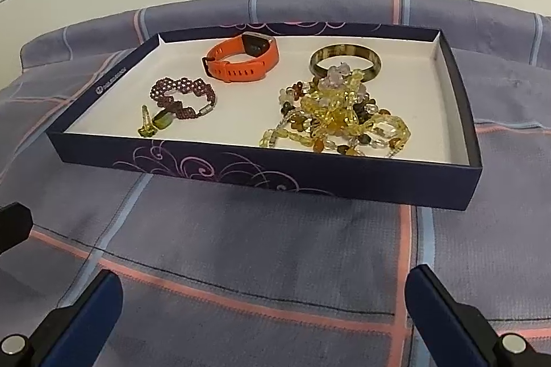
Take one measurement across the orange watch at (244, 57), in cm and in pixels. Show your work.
Actual size ≈ 6.7 cm
Opposite edges: (204, 66), (277, 50)
Size in pixels = sqrt((277 - 204)^2 + (66 - 50)^2) = 75 px
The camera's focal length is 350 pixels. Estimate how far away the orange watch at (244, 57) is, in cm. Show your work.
Distance = focal length * actual size / size in pixels = 350 * 6.7 / 75 = 31.3 cm
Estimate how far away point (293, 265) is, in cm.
16.1
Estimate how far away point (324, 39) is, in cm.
30.7
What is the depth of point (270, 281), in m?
0.156
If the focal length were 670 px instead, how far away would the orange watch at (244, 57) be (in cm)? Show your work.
Distance = focal length * actual size / size in pixels = 670 * 6.7 / 75 = 59.9 cm
